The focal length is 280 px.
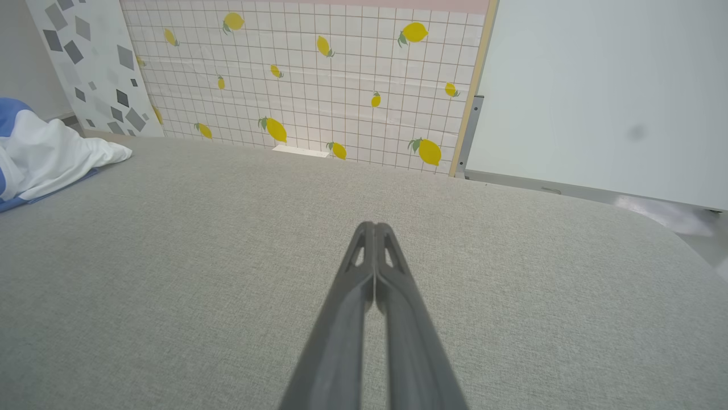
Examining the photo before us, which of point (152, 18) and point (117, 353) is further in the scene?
point (152, 18)

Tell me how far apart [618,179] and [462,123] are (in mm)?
649

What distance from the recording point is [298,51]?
90.5 cm

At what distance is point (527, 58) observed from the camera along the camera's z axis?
0.890 m

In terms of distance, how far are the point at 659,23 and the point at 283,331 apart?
122.1 centimetres

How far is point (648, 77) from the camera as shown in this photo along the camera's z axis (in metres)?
0.833

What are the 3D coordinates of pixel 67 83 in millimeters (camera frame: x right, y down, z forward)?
(-1350, -541, 1201)

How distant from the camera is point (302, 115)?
102.1 cm

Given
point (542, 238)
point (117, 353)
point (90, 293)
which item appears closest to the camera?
point (117, 353)

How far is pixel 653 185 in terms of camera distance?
0.993m

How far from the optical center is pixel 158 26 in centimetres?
96.6

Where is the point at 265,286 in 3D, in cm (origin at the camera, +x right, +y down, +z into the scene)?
(-9.8, 8.2, 27.7)

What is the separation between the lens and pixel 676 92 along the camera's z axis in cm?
83.2

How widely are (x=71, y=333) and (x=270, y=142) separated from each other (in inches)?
37.23

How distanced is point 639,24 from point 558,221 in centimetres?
83.8

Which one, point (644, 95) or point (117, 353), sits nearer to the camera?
point (117, 353)

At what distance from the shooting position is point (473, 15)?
749mm

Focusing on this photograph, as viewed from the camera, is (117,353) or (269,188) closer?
(117,353)

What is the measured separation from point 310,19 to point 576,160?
40.69 inches

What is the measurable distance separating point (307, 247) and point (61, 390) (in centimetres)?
23.1

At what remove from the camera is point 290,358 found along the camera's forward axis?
228mm

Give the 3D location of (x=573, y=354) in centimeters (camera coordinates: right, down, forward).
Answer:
(17.8, 13.0, 23.7)

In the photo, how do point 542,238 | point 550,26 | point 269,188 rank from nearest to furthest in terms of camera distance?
point 542,238
point 269,188
point 550,26
